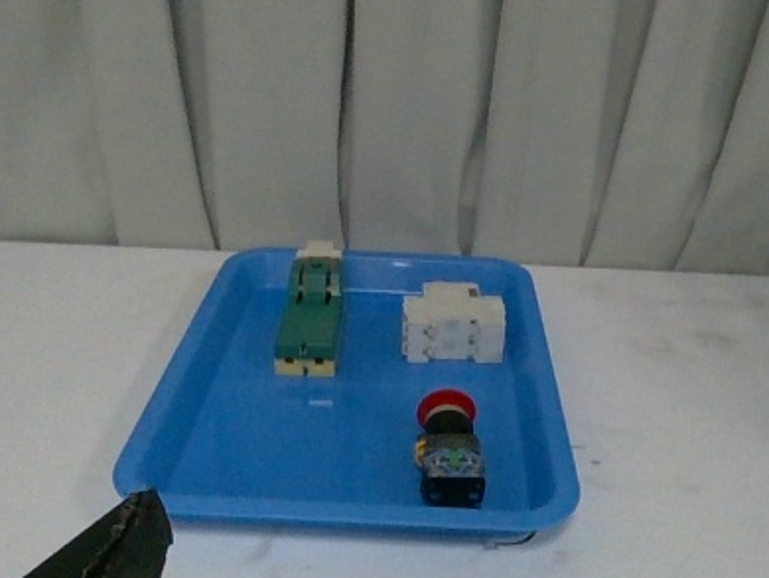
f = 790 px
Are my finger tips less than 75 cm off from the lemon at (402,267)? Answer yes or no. not in this picture
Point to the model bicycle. model bicycle not found
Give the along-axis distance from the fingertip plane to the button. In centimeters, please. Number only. 29.1
